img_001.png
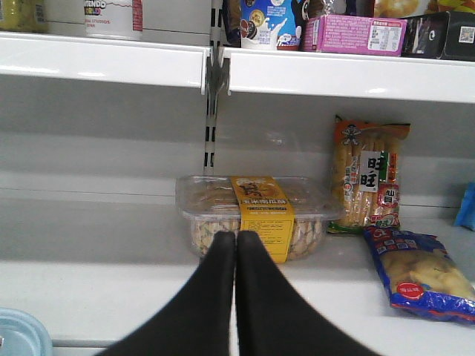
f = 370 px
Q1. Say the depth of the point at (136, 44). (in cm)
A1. 29.4

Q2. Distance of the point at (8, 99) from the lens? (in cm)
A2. 63.4

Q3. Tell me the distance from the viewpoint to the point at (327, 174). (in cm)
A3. 70.3

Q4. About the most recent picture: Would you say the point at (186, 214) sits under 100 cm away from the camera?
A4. yes

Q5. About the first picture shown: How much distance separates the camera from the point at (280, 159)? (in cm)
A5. 69.1

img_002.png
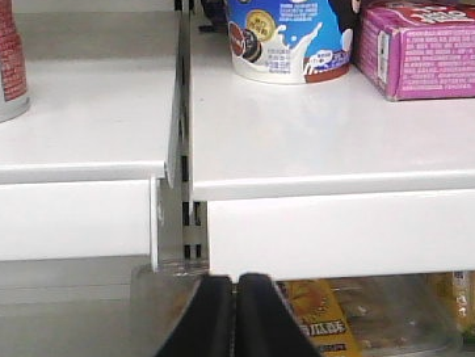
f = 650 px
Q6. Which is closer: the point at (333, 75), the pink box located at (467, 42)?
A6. pink box located at (467, 42)

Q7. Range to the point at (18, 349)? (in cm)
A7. 61.2

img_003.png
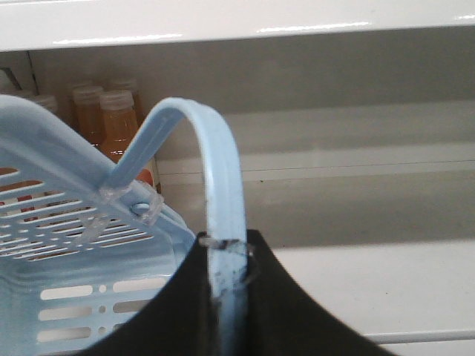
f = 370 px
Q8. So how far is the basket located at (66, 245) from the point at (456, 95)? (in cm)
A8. 60.8

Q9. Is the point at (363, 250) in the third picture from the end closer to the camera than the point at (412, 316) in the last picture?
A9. no

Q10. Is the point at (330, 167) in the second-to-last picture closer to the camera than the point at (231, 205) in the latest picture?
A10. no

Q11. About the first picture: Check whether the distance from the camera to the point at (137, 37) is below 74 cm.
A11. yes

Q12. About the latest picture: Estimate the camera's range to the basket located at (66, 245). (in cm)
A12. 30.1

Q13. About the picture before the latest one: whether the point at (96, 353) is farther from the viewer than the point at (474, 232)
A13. yes

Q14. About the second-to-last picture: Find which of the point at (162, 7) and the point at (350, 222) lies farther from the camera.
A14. point at (162, 7)

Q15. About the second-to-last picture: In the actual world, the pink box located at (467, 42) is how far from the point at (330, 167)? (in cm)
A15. 10.8

